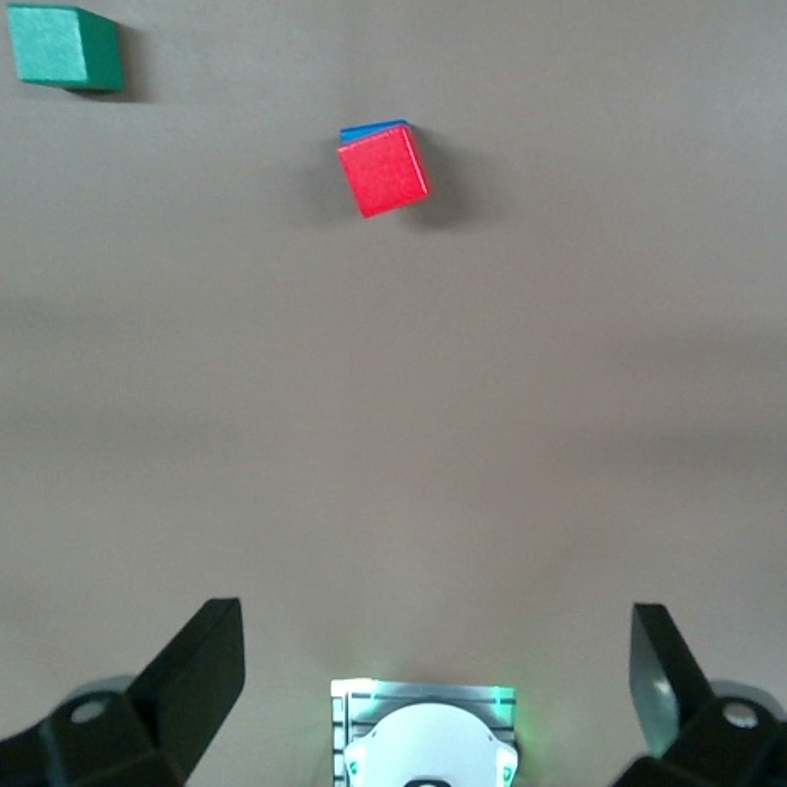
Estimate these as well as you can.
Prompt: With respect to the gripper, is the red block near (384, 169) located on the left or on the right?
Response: Left, no doubt.

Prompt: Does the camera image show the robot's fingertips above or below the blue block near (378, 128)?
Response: In the camera image, the robot's fingertips are below the blue block near (378, 128).

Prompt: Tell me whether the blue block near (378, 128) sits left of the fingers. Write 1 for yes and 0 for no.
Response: 1

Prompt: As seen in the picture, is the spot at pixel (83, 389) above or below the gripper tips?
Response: The spot at pixel (83, 389) appears above the gripper tips in the picture.

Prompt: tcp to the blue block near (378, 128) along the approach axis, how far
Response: About 0.340 m.

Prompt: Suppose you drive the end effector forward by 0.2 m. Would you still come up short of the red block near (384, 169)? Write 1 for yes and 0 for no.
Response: 1

